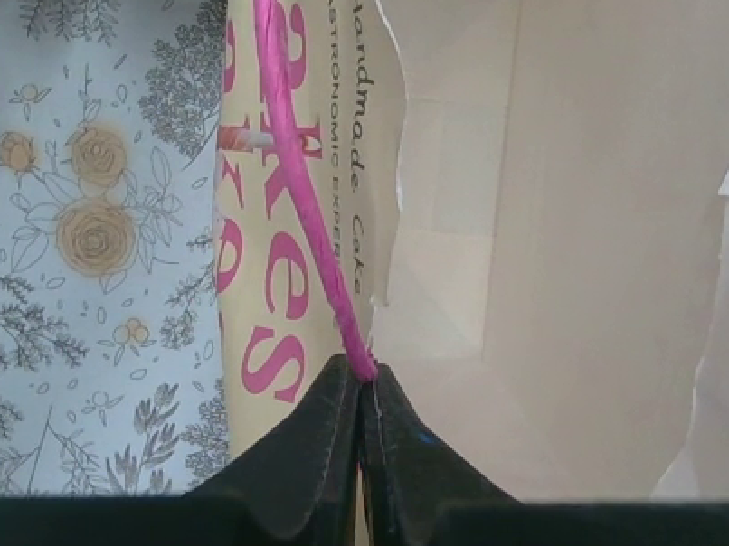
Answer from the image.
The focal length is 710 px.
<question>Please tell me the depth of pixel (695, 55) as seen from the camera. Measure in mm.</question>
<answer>The depth is 209 mm.</answer>
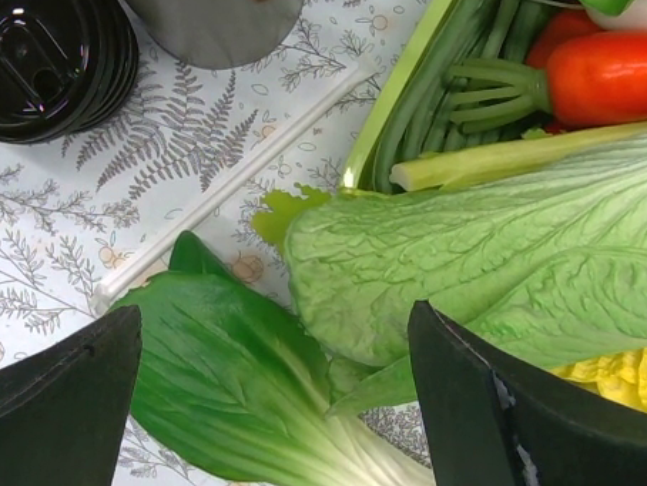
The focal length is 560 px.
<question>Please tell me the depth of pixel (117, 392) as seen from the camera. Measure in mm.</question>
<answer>The depth is 125 mm.</answer>
